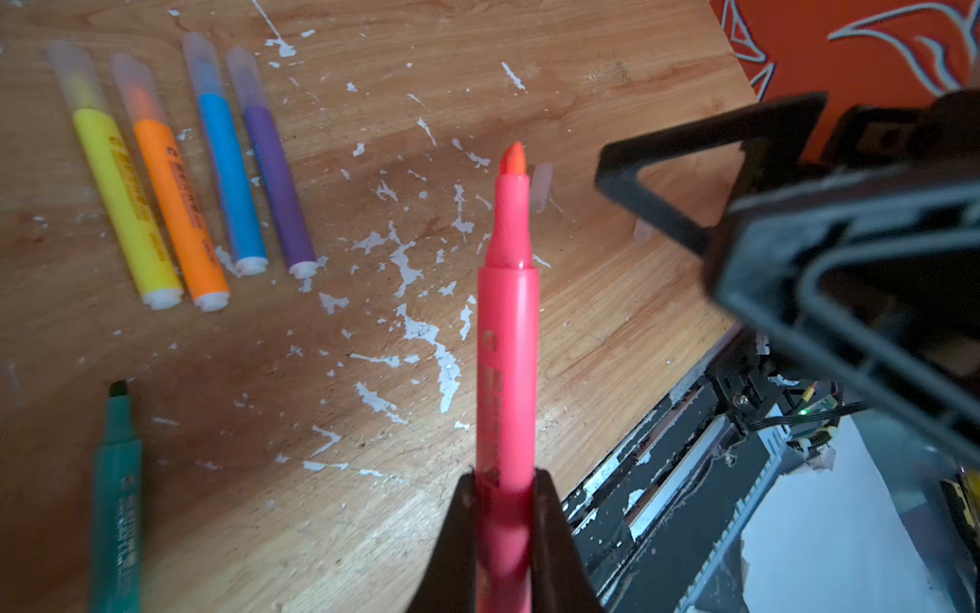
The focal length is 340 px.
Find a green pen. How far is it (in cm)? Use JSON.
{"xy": [114, 590], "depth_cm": 14.5}
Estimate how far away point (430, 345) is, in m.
0.228
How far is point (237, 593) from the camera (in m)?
0.168
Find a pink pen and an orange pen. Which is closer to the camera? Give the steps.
Pink pen: pixel (508, 275), depth ≈ 7.6 cm
Orange pen: pixel (134, 79), depth ≈ 18.4 cm
Depths: 7.6 < 18.4
Closer to the camera: pink pen
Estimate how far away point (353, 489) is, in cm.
19.5
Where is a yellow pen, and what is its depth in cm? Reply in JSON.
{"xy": [127, 207], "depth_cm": 16.9}
